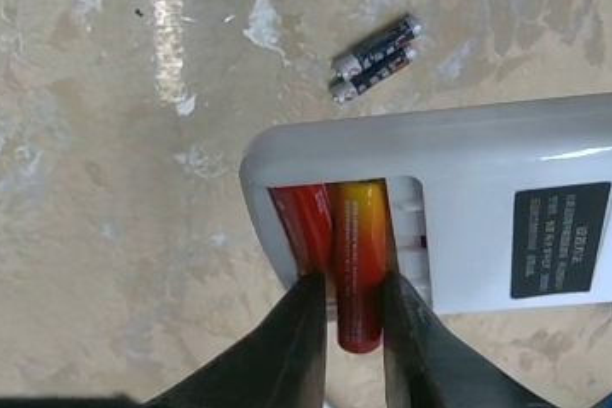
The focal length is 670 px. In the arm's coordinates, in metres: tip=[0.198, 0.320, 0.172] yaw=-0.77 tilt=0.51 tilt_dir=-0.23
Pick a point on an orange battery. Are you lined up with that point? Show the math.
Orange battery: pixel (362, 241)
Spot straight below the gripper: (181, 33)
Offset right in the image ≈ -0.003 m
Offset up in the image ≈ 0.020 m (as if seen from straight overhead; perspective puts the point's pixel below the landing spot)
Image right, in the arm's axes = (cos(yaw), sin(yaw)) = (cos(-0.77), sin(-0.77)) = (0.718, -0.696)
Image up, in the arm's axes = (-sin(yaw), cos(yaw)) = (0.696, 0.718)
Move = offset right · image right + offset up · image up = -0.003 · (0.718, -0.696) + 0.020 · (0.696, 0.718) = (0.012, 0.016) m
New position = tip + move = (0.198, 0.320) + (0.012, 0.016) = (0.210, 0.336) m
Length of the move = √(0.012² + 0.016²) = 0.02000 m
Lined up (within 0.02 m)? 0.02000 ≥ 0.02, so no
